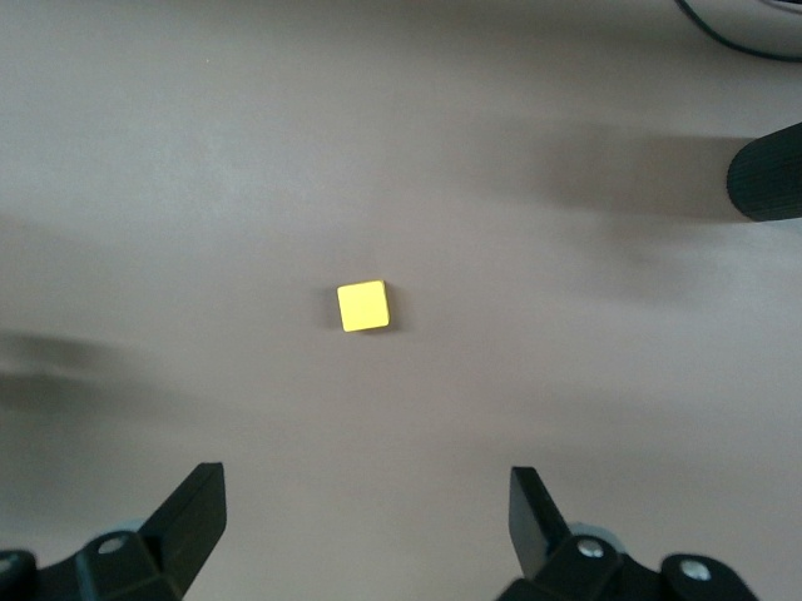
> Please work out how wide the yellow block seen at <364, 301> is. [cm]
Somewhere near 4.9 cm.
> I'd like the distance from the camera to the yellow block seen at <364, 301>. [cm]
I'd say 52.8 cm.
